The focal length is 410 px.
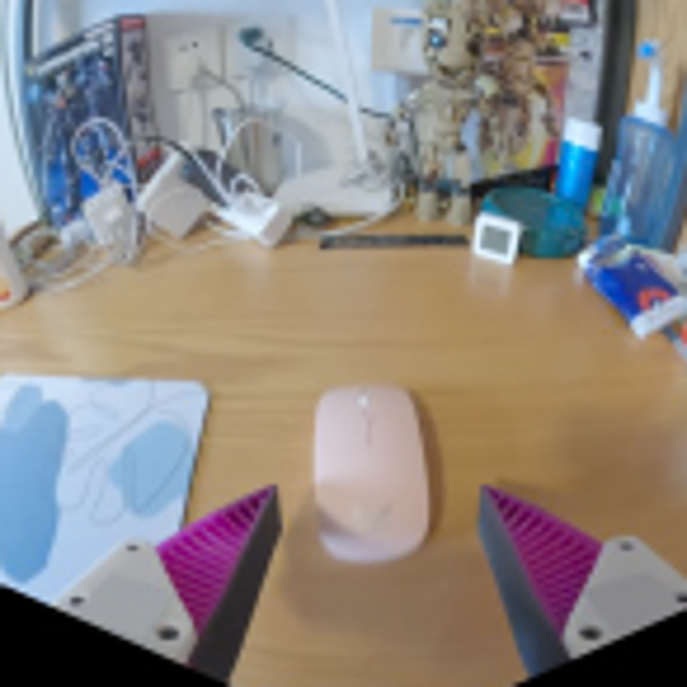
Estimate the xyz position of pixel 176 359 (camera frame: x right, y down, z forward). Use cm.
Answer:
(-13.5, 1.4, 31.3)

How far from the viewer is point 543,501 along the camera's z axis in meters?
0.207

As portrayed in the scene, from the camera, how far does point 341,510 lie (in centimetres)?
20.1

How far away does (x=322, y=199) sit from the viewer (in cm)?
46.7

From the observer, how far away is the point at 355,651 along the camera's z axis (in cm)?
15.7

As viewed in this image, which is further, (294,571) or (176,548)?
(294,571)

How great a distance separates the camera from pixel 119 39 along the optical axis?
1.152 feet

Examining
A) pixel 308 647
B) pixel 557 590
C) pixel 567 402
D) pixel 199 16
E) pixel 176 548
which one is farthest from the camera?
pixel 199 16

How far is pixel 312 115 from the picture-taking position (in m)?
0.501

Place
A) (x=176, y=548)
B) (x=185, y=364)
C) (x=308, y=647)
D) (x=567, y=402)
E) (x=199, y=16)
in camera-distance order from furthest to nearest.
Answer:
(x=199, y=16) > (x=185, y=364) > (x=567, y=402) > (x=308, y=647) > (x=176, y=548)

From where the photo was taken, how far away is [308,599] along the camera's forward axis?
0.588 ft

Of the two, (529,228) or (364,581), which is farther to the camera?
(529,228)

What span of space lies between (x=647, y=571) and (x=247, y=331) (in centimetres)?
31.3

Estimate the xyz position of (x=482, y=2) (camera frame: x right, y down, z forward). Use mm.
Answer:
(150, -391, 326)

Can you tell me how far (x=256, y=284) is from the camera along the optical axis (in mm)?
382

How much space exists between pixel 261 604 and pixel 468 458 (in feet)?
0.483

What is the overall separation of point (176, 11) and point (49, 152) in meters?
0.277

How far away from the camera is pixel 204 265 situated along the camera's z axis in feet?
1.358

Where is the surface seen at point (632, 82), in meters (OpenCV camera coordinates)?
(0.397, -0.366, 0.373)

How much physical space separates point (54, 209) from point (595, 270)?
0.751 m

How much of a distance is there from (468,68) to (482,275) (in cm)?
21.5

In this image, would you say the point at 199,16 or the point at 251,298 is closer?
the point at 251,298

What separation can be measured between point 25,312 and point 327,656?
0.479 m
